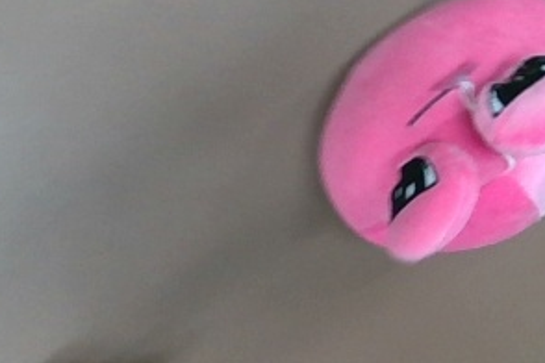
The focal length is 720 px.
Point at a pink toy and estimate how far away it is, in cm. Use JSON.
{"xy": [458, 123], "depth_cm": 38.5}
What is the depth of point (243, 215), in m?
0.577
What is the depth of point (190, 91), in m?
0.529
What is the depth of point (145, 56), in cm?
51.9
